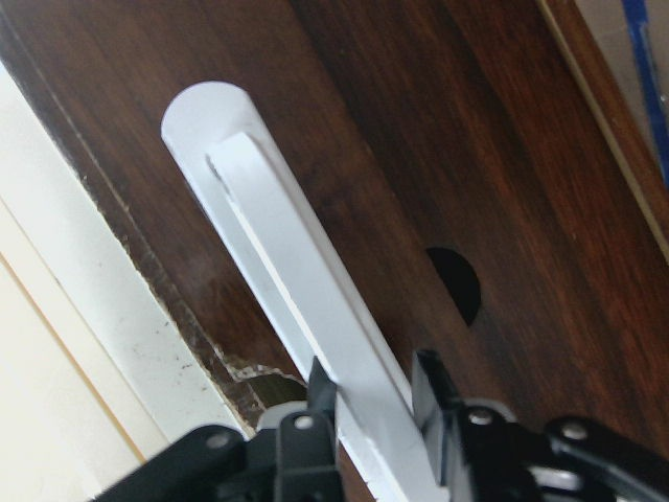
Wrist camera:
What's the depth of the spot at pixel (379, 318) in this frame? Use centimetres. 17.2 centimetres
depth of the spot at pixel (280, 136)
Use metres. 0.167 metres
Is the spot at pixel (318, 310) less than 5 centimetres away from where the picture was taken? no
